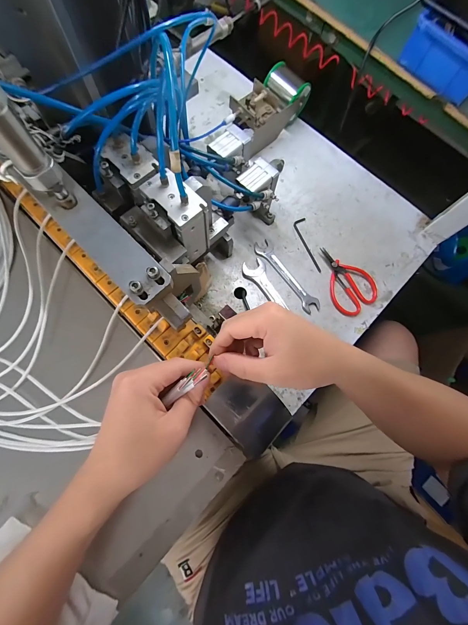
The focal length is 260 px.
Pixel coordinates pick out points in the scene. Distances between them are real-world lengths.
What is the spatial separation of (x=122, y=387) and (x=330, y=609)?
0.262 metres

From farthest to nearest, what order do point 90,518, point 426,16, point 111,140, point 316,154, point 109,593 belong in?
point 316,154 → point 426,16 → point 111,140 → point 109,593 → point 90,518

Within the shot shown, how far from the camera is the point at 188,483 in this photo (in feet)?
0.897

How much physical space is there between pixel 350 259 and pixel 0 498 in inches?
23.01

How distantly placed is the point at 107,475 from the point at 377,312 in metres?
0.464

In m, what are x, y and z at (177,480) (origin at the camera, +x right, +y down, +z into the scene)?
(-0.058, 0.173, 0.274)

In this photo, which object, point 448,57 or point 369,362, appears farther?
point 448,57

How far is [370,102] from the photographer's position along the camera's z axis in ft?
4.443

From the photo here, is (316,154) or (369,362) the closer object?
(369,362)

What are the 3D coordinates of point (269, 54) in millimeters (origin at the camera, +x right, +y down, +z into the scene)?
(207, -1522, 1553)

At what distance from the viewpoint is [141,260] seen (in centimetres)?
24.9

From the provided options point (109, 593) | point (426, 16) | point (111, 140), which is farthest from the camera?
point (426, 16)

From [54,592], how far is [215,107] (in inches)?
30.92

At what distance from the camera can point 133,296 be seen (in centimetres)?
23.7

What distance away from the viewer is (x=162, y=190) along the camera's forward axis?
29.6cm

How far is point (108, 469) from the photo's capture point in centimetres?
18.4

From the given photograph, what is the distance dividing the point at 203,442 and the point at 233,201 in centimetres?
33.2

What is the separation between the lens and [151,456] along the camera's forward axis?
0.196m

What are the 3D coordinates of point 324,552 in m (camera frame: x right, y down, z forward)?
(0.094, 0.249, 0.279)

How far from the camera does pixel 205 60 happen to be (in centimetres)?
61.1

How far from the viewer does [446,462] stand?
288mm

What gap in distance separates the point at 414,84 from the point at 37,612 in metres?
0.800

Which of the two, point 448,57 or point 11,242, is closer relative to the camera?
point 11,242
